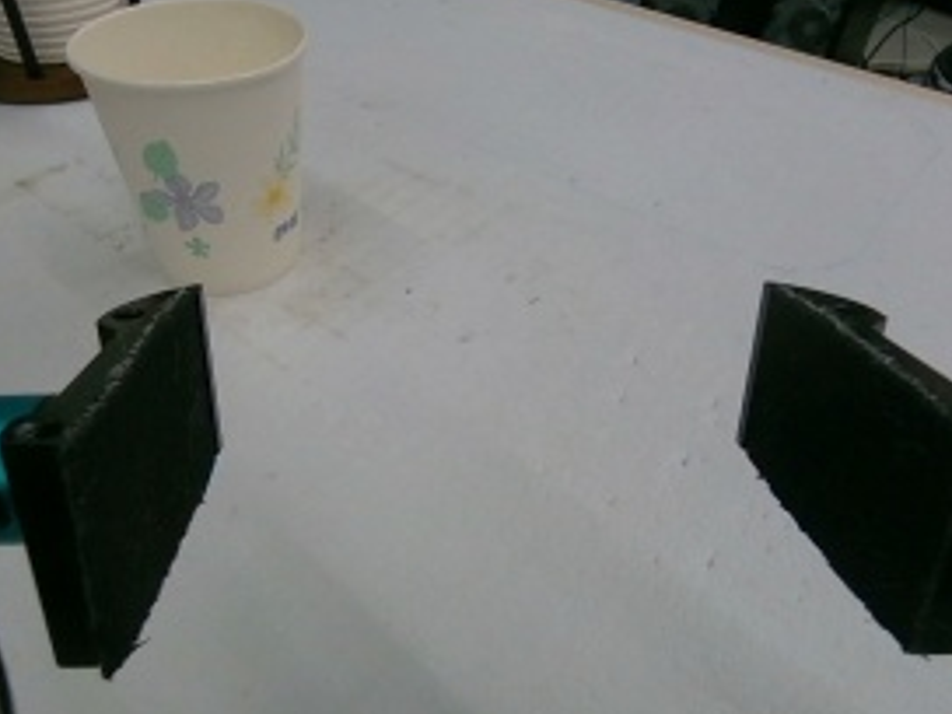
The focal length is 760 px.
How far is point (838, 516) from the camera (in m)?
0.091
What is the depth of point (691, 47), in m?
0.443
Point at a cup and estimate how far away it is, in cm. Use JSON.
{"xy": [134, 50], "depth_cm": 25.1}
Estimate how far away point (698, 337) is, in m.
0.256
